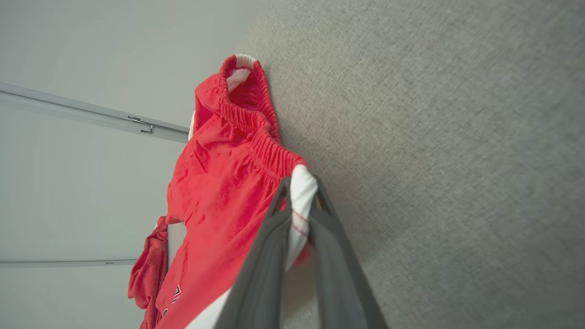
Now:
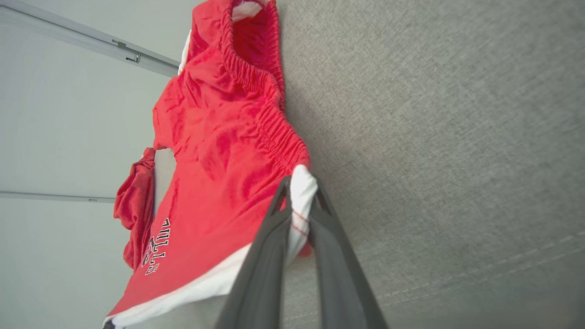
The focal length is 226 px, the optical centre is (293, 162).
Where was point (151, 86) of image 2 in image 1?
[164, 152]
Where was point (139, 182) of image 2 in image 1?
[152, 259]
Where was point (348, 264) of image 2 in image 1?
on the gripper
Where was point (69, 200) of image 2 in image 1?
[87, 265]
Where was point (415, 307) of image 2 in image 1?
out of view
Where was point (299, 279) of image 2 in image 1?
out of view
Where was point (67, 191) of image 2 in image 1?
[85, 257]
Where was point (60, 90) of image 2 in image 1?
[80, 164]
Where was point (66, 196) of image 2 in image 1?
[83, 262]
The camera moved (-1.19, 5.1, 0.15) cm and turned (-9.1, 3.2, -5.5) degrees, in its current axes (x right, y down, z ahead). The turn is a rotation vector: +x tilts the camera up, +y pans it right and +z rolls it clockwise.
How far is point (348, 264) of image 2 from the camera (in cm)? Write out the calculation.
In image 1: it moves with the camera, so can't triangulate
Depth by eye ≈ 6.0 cm
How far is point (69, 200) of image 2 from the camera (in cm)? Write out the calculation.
In image 1: (87, 265)
Lens distortion: too large to triangulate
Depth by eye ≈ 103.9 cm
